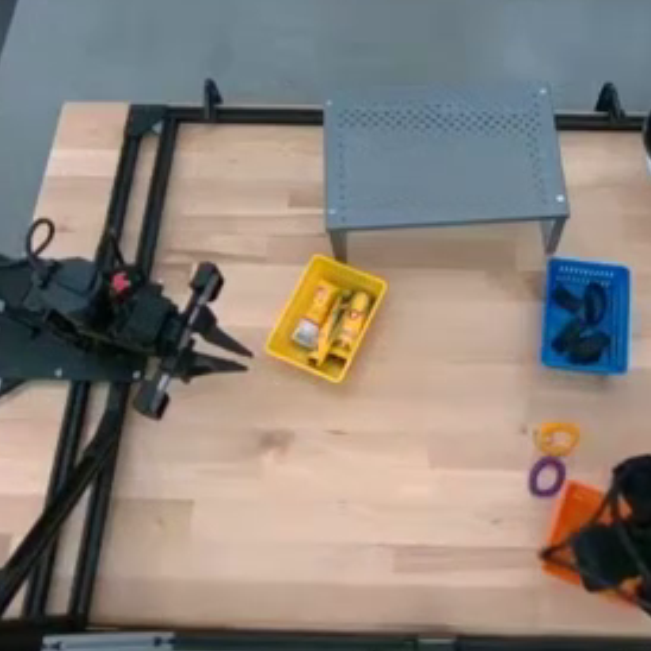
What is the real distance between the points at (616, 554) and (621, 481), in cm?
7.2
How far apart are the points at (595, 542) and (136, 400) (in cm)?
50.2
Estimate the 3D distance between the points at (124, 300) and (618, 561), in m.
0.61
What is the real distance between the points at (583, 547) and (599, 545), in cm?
1.8
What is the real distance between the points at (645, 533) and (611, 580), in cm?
6.0
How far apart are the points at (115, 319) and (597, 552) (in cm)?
57.6
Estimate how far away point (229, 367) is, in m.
0.85
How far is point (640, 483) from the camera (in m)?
0.80
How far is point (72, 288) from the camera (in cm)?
78.7
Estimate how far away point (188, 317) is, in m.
0.88
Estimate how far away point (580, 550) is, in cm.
76.6
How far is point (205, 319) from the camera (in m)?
0.86
